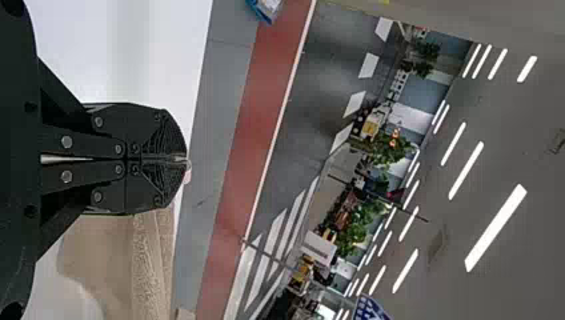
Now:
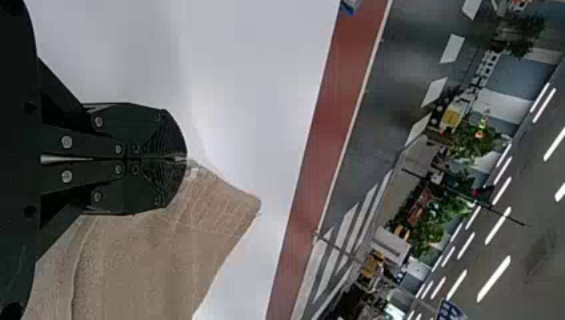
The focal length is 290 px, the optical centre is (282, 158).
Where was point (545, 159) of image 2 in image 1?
[442, 163]
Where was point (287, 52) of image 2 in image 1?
[155, 47]
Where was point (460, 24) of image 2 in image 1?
[374, 45]
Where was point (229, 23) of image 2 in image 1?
[73, 9]
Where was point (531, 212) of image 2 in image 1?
[432, 210]
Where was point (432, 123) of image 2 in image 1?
[354, 132]
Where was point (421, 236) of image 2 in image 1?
[347, 238]
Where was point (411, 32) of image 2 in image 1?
[330, 47]
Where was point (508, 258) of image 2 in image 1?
[416, 251]
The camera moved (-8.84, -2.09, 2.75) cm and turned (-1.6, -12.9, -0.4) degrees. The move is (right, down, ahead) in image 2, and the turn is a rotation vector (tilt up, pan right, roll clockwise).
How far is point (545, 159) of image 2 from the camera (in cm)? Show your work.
Match in image 1: (442, 163)
Lens distortion: small
Corrected for the turn = (442, 163) rotated by (1.6, 12.9, 0.4) degrees = (541, 157)
Disparity in x = 541 - 545 = -4 px, too small to triangulate
Depth by eye: about 665.0 cm
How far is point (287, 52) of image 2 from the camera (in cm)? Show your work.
Match in image 1: (155, 47)
Lens distortion: small
Corrected for the turn = (155, 47) rotated by (1.6, 12.9, 0.4) degrees = (227, 45)
Disparity in x = 227 - 287 = -60 px
Pixels from centre = 227 - 282 = -55 px
Depth = (focal length * move right - pixels from centre * move ahead) / disparity = (290 * (-8.84) - (-55) * 2.75) / (-60) = (-2563.6 - (-151.25)) / (-60) = -2412.35 / (-60) = 40.2 cm
